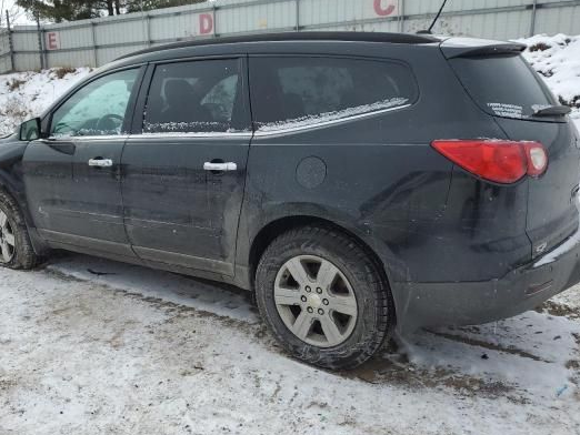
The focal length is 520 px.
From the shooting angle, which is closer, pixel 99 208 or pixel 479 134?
pixel 479 134

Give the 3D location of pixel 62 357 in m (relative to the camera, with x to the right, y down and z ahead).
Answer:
(-1.30, 0.80, 2.93)

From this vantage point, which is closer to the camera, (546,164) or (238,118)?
(546,164)

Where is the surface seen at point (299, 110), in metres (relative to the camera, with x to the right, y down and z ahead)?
(0.05, -0.58, 2.83)

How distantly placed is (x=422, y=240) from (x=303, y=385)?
97 centimetres

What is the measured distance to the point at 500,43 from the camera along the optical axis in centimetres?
275

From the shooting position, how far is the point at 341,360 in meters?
2.77

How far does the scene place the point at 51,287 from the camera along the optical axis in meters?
3.98

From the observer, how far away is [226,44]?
3181 mm

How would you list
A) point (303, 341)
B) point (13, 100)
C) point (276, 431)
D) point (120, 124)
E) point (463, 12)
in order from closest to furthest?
point (276, 431) → point (303, 341) → point (120, 124) → point (463, 12) → point (13, 100)

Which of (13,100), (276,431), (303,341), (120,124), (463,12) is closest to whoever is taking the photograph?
(276,431)

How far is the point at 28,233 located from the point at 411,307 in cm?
322

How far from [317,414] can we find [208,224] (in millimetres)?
1249

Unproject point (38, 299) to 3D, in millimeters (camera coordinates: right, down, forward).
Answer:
(-1852, 601, 3770)

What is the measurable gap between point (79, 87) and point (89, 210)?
97 centimetres

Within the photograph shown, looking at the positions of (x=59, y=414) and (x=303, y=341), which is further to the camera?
(x=303, y=341)

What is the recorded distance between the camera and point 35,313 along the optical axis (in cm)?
353

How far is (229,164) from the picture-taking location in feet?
9.67

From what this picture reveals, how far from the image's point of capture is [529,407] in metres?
2.53

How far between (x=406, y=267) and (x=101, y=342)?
1875mm

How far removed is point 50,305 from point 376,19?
44.0ft

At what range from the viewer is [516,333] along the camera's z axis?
3276 mm

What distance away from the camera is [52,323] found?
338cm
